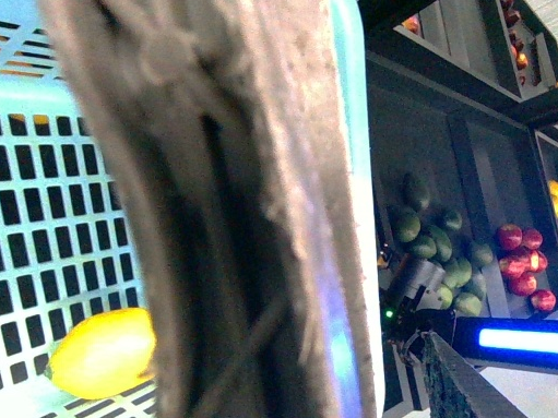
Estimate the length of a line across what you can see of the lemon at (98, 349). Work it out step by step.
Real size: about 5.8 cm
Edges: (91, 317), (110, 398)
Size in the image = sqrt((110 - 91)^2 + (398 - 317)^2) = 83 px
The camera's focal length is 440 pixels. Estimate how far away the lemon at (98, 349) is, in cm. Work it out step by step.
Depth = focal length * real size / size in the image = 440 * 5.8 / 83 = 30.7 cm
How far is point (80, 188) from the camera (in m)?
0.313
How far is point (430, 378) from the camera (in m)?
0.096
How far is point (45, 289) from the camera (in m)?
0.296
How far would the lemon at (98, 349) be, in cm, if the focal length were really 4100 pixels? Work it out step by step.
Depth = focal length * real size / size in the image = 4100 * 5.8 / 83 = 286.5 cm
